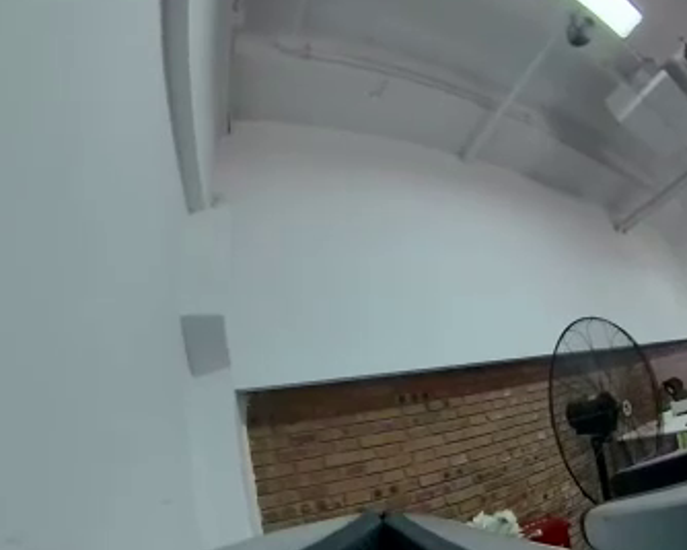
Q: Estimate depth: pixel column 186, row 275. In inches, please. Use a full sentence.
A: From where the picture was taken, pixel column 186, row 275 is about 43.6 in away.
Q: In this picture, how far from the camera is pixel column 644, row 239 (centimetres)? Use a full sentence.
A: The camera is separated from pixel column 644, row 239 by 323.9 cm.
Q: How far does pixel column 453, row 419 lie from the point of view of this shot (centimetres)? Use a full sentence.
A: From the lens, pixel column 453, row 419 is about 139.8 cm away.
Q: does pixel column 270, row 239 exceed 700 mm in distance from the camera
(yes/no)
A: Yes.
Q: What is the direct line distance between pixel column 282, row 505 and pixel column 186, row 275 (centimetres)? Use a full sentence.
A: The segment joining pixel column 282, row 505 and pixel column 186, row 275 has a length of 98.1 cm.
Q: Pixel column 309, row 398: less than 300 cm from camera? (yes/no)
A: Yes.
